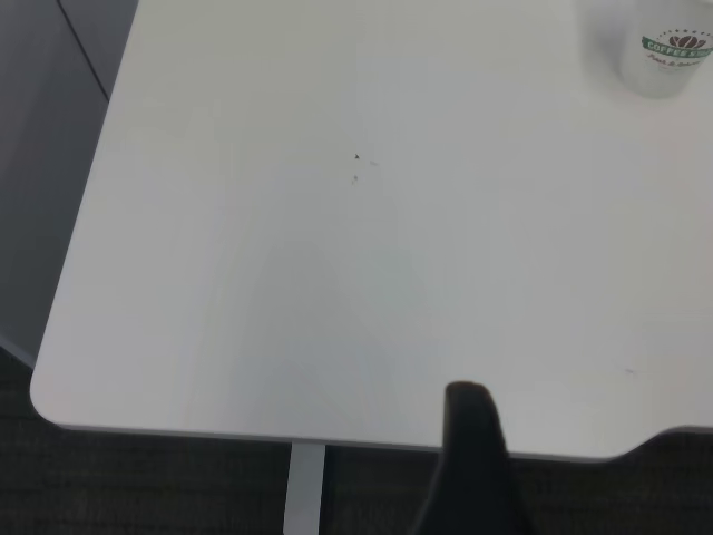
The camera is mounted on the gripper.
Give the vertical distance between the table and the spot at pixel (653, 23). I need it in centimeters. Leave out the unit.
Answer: 6.7
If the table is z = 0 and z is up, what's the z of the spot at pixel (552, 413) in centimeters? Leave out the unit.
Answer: 0.0
